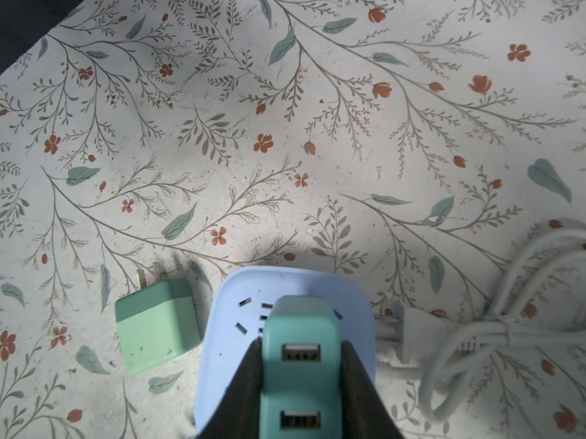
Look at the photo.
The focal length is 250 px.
Query: Looking at this photo, what's the depth of the teal plug located at (x=300, y=379)? Use inches. Reply in plain English.
Result: Roughly 3.1 inches from the viewpoint.
Query: Looking at this photo, what's the depth of the blue socket block located at (x=355, y=300)? Use inches. Reply in plain English.
Result: Around 5.5 inches.
Query: Would you say pixel (x=54, y=328) is behind pixel (x=553, y=390), depth-wise, from the camera's view?
Result: yes
Query: Which is farther away in this picture, pixel (x=386, y=221) or the floral mat located at (x=306, y=113)? Reply in plain English.
Result: My answer is the floral mat located at (x=306, y=113).
Query: What depth does the camera see pixel (x=230, y=263) at? Use inches. Reply in plain English.
Result: 7.4 inches or so.
Query: How far is pixel (x=378, y=226) from me, looking through this camera? Use inches. Reply in plain English.
Result: Its depth is about 6.9 inches.
